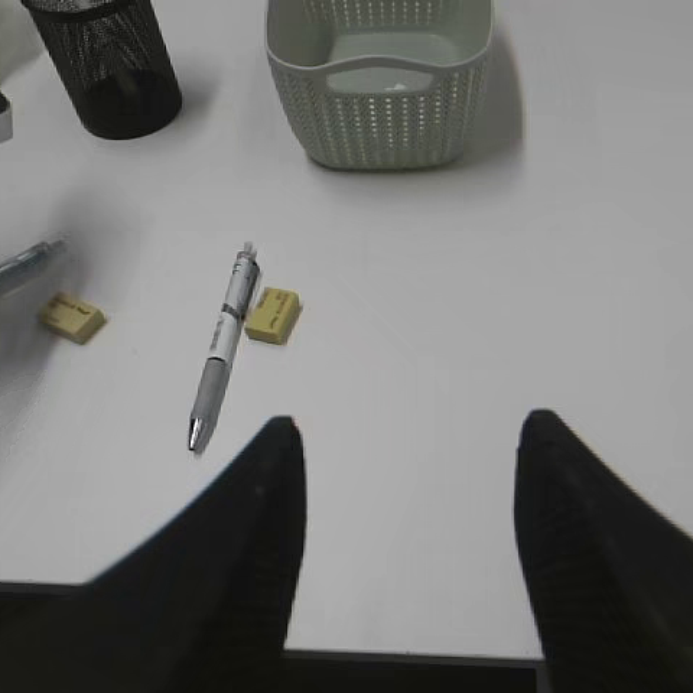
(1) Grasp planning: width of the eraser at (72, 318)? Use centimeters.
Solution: Around 2.3 centimeters.
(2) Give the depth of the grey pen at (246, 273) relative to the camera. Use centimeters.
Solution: Around 43.0 centimeters.
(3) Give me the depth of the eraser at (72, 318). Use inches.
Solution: Around 16.1 inches.
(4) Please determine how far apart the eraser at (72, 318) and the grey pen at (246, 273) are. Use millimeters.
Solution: Around 99 millimeters.
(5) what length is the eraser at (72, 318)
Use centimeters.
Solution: Around 3.2 centimeters.
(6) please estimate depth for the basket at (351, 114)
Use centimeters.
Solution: Around 44.7 centimeters.
